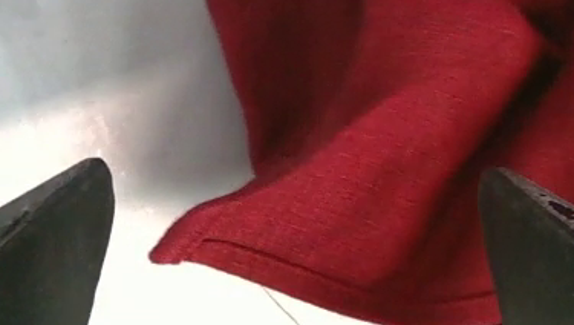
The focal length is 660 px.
Question: Work out which of point (x=421, y=161) and point (x=276, y=2) is closer to the camera.
Answer: Point (x=276, y=2) is closest.

Question: What is the depth value of point (x=172, y=244), in cm? Roughly is fine.
Answer: The depth is 18 centimetres.

Question: What's the depth of point (x=198, y=192) in this frame, in cm? Roughly is fine.
Answer: The depth is 20 centimetres.

Question: Tell me the distance between point (x=172, y=244) and point (x=300, y=108). Use cm. Roughly is fine.
Answer: About 5 centimetres.

Question: How much distance separates the camera from point (x=300, y=108), in cm? Roughly is fine.
Answer: Estimated at 18 centimetres.

